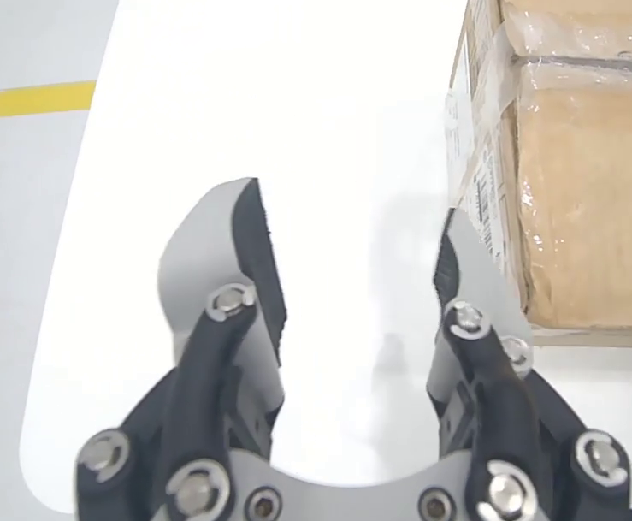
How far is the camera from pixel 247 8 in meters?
0.430

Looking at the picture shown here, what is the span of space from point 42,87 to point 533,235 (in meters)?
1.478

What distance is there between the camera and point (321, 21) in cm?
41.3

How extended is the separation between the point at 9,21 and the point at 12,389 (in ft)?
3.833

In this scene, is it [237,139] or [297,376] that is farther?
[237,139]

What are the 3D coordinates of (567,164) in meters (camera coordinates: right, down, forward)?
(0.115, -0.043, 0.173)

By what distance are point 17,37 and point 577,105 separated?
5.511 feet

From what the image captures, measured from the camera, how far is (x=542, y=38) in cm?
18.6

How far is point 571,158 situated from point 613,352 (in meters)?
0.202

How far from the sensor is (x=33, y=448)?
13.36 inches

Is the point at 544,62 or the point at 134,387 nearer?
the point at 544,62

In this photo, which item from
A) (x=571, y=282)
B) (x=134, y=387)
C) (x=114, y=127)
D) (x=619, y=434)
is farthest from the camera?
(x=114, y=127)

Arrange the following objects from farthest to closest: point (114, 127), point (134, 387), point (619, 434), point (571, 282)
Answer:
point (114, 127) → point (134, 387) → point (619, 434) → point (571, 282)

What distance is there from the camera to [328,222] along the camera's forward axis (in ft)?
1.166

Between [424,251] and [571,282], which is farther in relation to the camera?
[424,251]

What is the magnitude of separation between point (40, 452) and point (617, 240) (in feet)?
1.357

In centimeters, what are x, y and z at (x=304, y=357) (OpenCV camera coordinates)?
(-0.9, 7.5, 33.0)

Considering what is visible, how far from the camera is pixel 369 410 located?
31.3 cm

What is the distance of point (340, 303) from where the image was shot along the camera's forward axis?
13.26 inches

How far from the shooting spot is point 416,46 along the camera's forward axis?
39.0 centimetres

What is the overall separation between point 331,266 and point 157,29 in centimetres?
33.3

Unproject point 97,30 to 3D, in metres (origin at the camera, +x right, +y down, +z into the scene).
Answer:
(-0.691, -0.718, 1.251)

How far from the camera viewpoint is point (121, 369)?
346 mm
